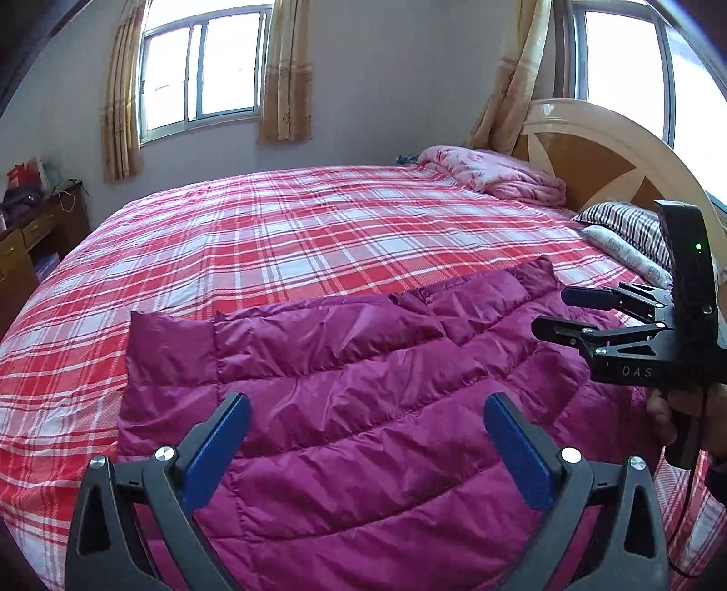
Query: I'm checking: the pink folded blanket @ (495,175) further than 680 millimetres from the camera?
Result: yes
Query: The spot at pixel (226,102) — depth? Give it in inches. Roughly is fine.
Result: around 56 inches
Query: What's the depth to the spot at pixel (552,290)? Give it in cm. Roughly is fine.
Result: around 31 centimetres
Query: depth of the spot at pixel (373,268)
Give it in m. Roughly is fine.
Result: around 0.38 metres
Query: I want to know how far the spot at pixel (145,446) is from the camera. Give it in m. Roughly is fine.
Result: around 0.13 metres
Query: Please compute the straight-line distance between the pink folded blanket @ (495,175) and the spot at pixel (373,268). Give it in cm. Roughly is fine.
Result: around 79 centimetres
